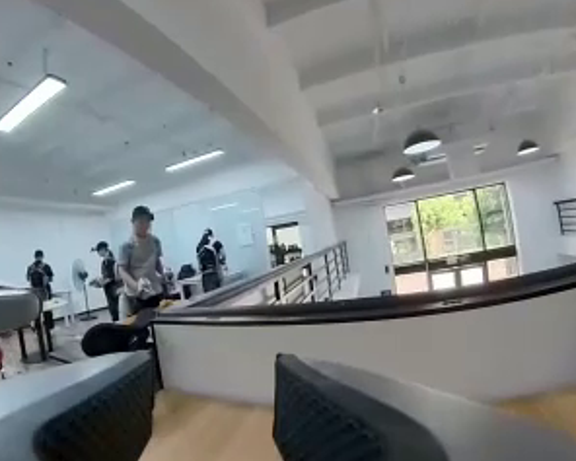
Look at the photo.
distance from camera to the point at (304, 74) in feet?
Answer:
14.4
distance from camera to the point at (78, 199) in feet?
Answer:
18.4
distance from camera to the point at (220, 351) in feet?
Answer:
2.8
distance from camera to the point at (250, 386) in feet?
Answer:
2.7
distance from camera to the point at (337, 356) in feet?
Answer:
2.5
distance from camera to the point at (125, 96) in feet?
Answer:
12.2
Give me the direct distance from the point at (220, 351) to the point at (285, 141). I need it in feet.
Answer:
7.8
